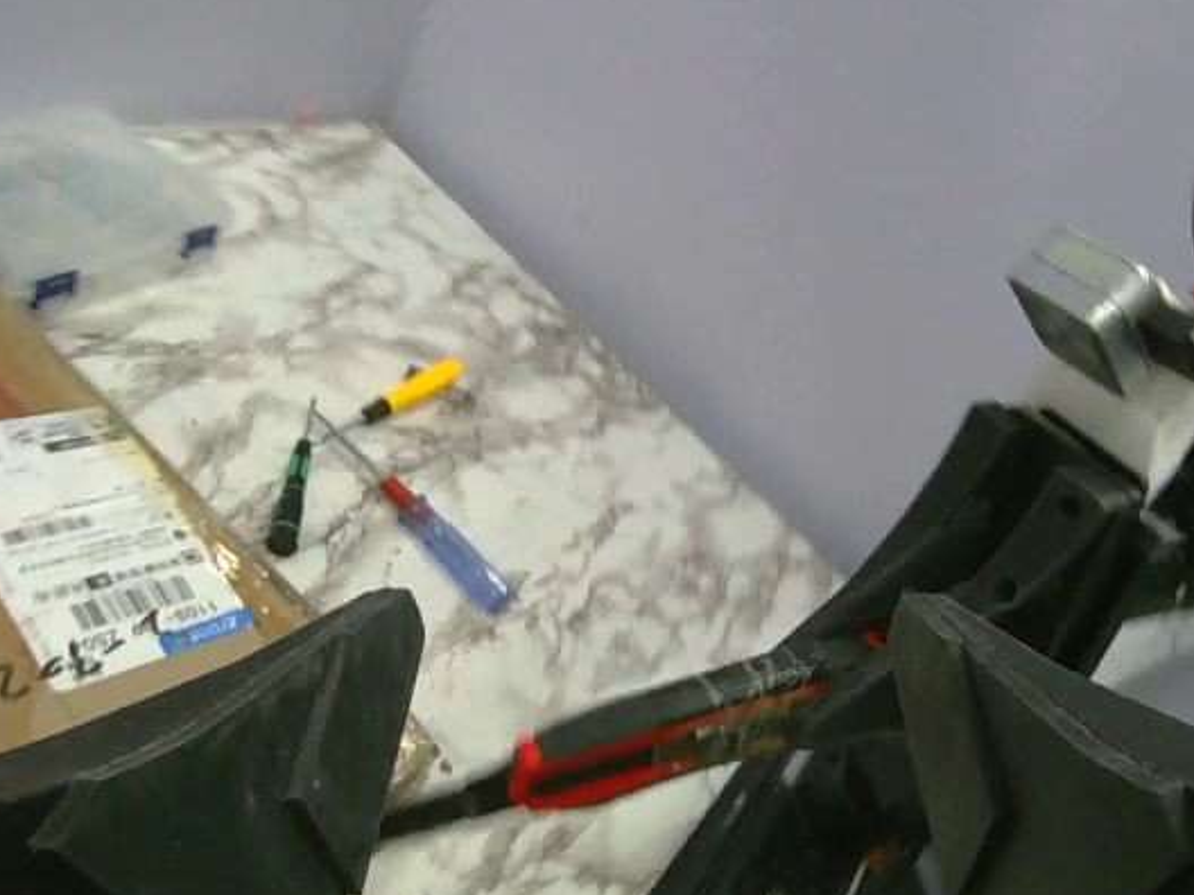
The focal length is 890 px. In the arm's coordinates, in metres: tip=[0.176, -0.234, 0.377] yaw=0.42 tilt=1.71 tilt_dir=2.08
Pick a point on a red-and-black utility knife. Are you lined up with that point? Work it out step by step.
Red-and-black utility knife: at (740, 710)
Where the gripper would land, going straight down: below the image
Error right in the image ≈ 0.080 m
Error up in the image ≈ 0.064 m
Image right, in the arm's axes = (cos(yaw), sin(yaw)) = (cos(0.42), sin(0.42)) = (0.913, 0.408)
Image up, in the arm's axes = (-sin(yaw), cos(yaw)) = (-0.408, 0.913)
Move = error right * image right + error up * image up = 0.080 * (0.913, 0.408) + 0.064 * (-0.408, 0.913) = (0.047, 0.091) m
New position = tip + move = (0.176, -0.234) + (0.047, 0.091) = (0.223, -0.143) m
Distance to move = sqrt(0.047^2 + 0.091^2) = 0.102 m
Lined up (within 0.02 m)? 0.102 >= 0.02, so no
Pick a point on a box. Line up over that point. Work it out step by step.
Box: at (111, 593)
Where the gripper would land, going straight down: below the image
Error right in the image ≈ -0.110 m
Error up in the image ≈ 0.138 m
Image right, in the arm's axes = (cos(yaw), sin(yaw)) = (cos(0.42), sin(0.42)) = (0.913, 0.408)
Image up, in the arm's axes = (-sin(yaw), cos(yaw)) = (-0.408, 0.913)
Move = error right * image right + error up * image up = -0.110 * (0.913, 0.408) + 0.138 * (-0.408, 0.913) = (-0.157, 0.081) m
New position = tip + move = (0.176, -0.234) + (-0.157, 0.081) = (0.019, -0.153) m
Distance to move = sqrt((-0.157)^2 + 0.081^2) = 0.177 m
Lined up already (within 0.02 m)? 0.177 >= 0.02, so no
